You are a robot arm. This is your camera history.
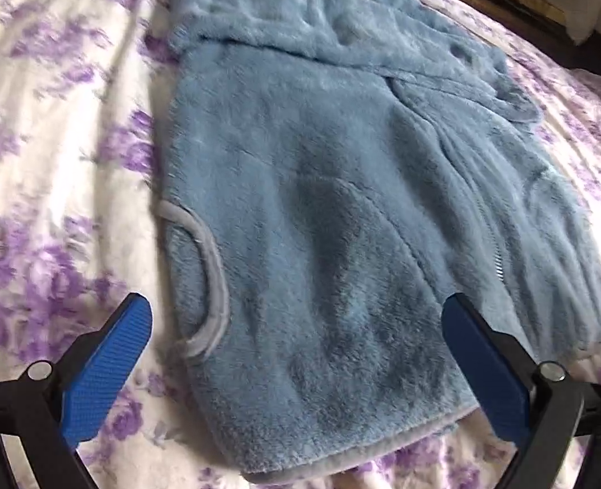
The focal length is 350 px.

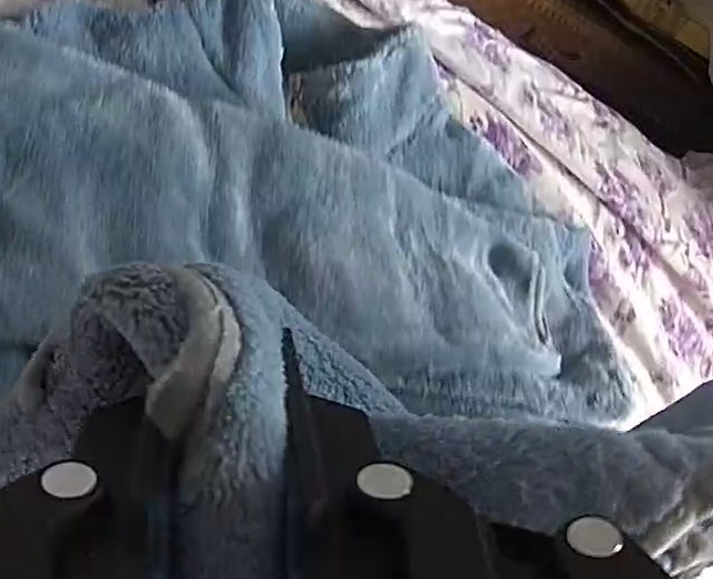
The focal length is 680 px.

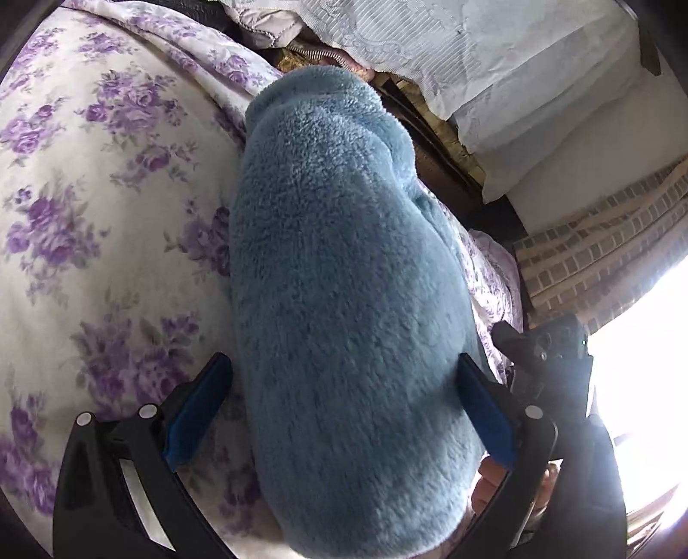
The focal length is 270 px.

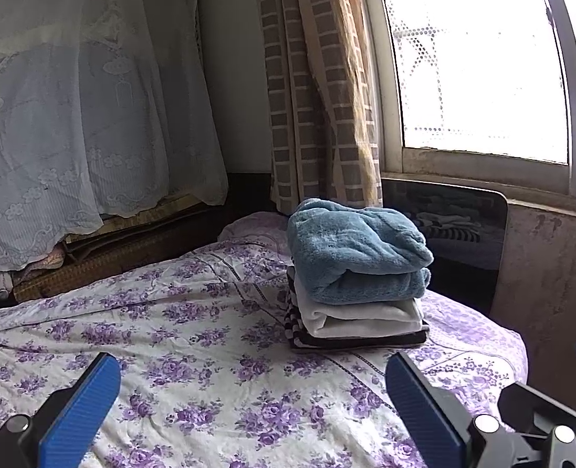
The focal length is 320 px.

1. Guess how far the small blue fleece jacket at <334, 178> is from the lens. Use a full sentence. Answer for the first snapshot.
The depth of the small blue fleece jacket at <334, 178> is 6.4 in.
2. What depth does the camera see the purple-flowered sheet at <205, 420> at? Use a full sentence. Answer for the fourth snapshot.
Measured from the camera, the purple-flowered sheet at <205, 420> is 12.2 in away.
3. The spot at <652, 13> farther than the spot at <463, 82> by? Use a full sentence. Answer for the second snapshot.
Along the depth axis, the spot at <652, 13> lies beyond the spot at <463, 82> by 11.9 in.
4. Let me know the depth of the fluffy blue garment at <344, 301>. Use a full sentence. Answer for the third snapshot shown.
The distance between the lens and the fluffy blue garment at <344, 301> is 3.3 in.
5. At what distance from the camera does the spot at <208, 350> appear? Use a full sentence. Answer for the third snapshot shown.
The picture puts the spot at <208, 350> at a depth of 4.1 in.
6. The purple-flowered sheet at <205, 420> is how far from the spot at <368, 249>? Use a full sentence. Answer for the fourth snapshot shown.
The estimated distance from the purple-flowered sheet at <205, 420> to the spot at <368, 249> is 11.0 in.
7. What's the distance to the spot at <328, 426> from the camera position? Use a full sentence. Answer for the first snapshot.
The spot at <328, 426> lies at roughly 4.4 in from the camera.
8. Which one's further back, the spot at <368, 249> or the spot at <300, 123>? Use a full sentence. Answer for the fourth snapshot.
Given the spot at <368, 249> and the spot at <300, 123>, the farther one from the lens is the spot at <300, 123>.
